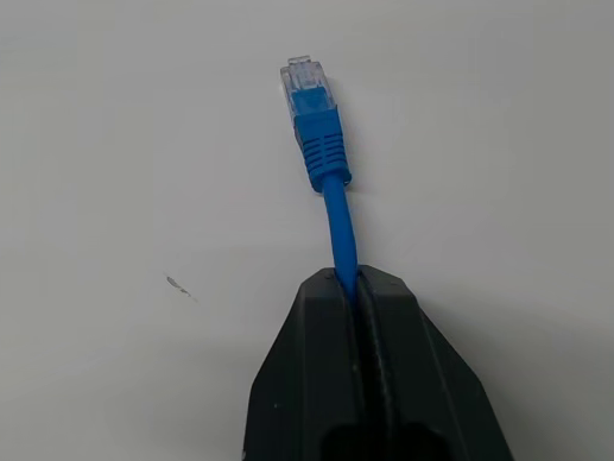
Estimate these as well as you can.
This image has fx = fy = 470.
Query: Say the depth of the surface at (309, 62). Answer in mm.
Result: 125 mm
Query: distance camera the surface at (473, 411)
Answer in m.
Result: 0.06 m
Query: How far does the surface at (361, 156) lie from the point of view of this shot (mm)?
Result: 117 mm
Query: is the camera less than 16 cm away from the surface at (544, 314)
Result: Yep
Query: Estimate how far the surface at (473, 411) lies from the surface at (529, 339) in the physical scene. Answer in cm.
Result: 4 cm
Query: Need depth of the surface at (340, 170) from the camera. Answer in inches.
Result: 4 in
